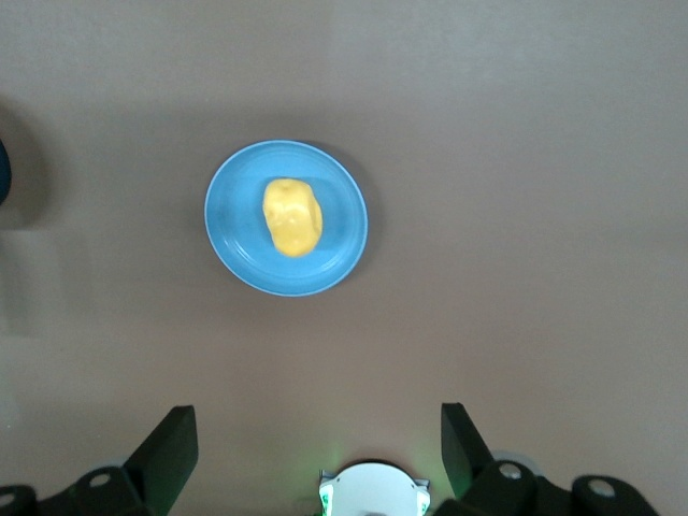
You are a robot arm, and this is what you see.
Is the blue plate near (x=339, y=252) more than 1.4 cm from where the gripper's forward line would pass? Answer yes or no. yes
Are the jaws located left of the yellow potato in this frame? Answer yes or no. no
